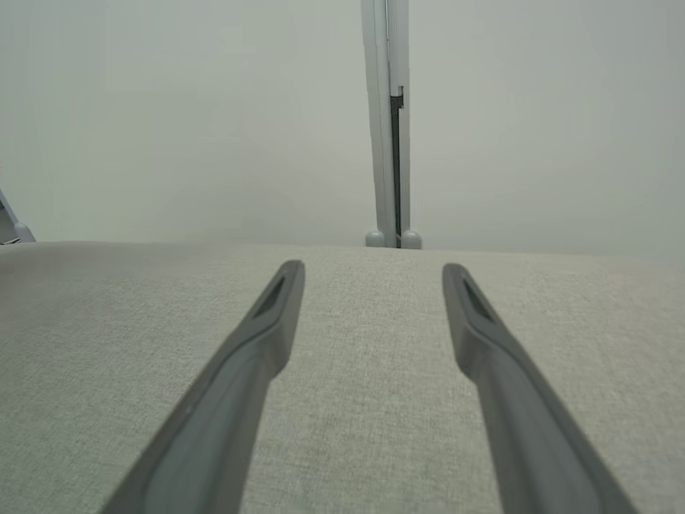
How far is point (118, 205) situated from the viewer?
827 millimetres

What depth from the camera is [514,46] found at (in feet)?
1.518

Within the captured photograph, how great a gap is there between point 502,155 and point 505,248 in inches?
6.77

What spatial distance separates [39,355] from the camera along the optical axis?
27.7cm

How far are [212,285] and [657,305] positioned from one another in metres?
0.379

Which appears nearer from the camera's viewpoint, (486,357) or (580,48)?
(486,357)

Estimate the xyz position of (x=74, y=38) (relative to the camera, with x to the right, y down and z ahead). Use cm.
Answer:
(-48.4, -39.4, 64.7)

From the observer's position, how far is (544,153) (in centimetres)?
51.8

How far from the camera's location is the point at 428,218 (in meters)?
0.634

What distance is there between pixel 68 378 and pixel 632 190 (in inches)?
28.44

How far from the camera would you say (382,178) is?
2.030ft

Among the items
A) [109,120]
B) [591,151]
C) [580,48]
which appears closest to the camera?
[580,48]

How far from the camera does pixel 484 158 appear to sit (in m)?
0.551

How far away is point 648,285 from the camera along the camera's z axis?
26.9cm

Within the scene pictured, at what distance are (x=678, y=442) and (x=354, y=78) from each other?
0.565m

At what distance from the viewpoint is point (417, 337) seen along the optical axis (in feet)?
0.800

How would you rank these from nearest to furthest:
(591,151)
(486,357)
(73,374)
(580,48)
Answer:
(486,357), (73,374), (580,48), (591,151)

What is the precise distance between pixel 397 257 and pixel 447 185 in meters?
0.292

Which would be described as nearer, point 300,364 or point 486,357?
point 486,357

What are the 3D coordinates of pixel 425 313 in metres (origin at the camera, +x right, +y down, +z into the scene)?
(0.064, 0.043, 0.266)

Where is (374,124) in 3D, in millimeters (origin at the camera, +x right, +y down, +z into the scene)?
(53, -221, 574)

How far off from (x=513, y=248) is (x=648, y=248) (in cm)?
22.3

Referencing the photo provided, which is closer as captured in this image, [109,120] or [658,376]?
[658,376]
